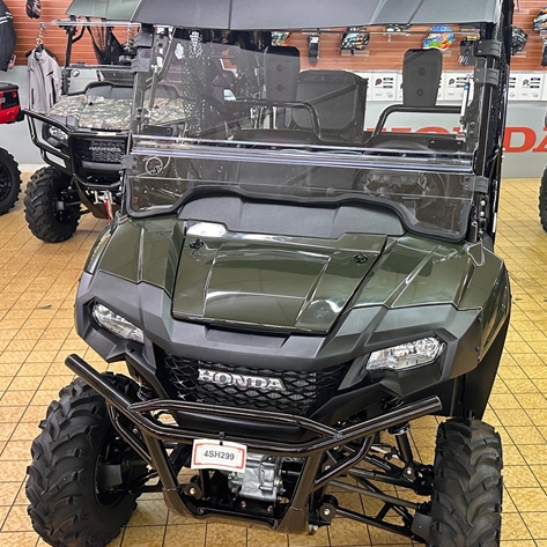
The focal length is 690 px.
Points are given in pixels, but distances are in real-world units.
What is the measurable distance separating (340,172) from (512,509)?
1.51 meters

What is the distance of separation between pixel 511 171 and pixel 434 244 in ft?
20.5

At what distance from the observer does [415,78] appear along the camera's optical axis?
278 cm

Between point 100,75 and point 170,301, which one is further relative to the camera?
point 100,75

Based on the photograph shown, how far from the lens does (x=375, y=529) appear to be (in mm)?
2630

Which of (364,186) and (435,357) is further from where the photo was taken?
(364,186)

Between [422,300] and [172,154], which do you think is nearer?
[422,300]

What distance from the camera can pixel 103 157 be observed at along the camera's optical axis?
5215 millimetres

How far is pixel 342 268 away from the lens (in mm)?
2039

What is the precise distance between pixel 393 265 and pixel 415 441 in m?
1.33

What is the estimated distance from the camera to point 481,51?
94.3 inches

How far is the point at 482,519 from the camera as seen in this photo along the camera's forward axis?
199cm

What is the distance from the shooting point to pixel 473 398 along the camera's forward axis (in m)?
2.44

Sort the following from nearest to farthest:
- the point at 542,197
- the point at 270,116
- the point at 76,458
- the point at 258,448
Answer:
the point at 258,448 → the point at 76,458 → the point at 270,116 → the point at 542,197

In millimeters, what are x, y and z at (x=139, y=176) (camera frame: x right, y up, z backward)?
(-497, 360, -2616)

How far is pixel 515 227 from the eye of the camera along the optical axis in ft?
20.5

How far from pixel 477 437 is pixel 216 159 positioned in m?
1.33

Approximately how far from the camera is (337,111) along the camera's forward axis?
2.81 metres

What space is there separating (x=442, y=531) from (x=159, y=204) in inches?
59.0

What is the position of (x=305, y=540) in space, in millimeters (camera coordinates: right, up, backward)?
(121, -1001, -2559)

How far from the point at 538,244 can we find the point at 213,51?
4.03 m

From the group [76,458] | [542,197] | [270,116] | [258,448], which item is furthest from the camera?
[542,197]

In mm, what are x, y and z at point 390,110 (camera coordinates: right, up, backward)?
(489, 680, -2900)
